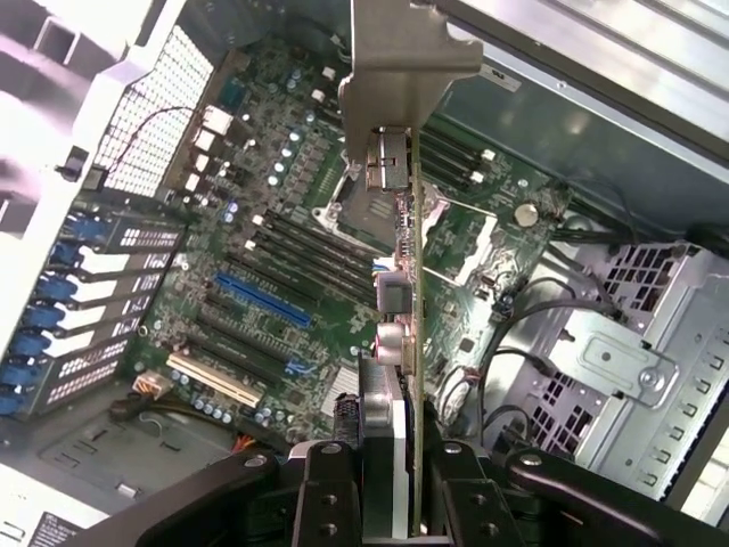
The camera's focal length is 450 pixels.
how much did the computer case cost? can't tell from the photo
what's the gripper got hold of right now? it's holding a circuit card with a metal bracket on the end.
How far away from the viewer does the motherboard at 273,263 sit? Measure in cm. It's about 38.7 cm away.
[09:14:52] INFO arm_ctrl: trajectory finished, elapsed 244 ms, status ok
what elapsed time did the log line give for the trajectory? 244 ms
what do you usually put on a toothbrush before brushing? toothpaste
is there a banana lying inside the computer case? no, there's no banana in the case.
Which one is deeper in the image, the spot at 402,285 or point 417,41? My answer is the spot at 402,285.
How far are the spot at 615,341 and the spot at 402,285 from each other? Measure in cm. My estimate is 24.5 cm.
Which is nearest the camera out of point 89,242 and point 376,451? Closer: point 376,451
